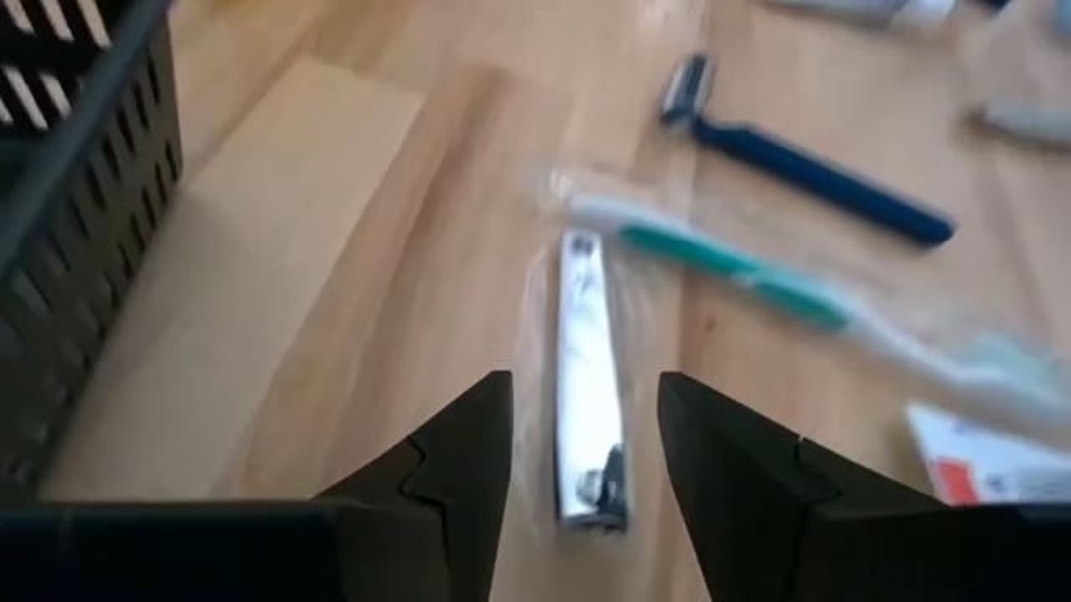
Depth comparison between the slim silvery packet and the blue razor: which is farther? blue razor
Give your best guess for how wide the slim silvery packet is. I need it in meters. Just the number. 0.016
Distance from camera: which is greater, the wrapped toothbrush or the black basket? wrapped toothbrush
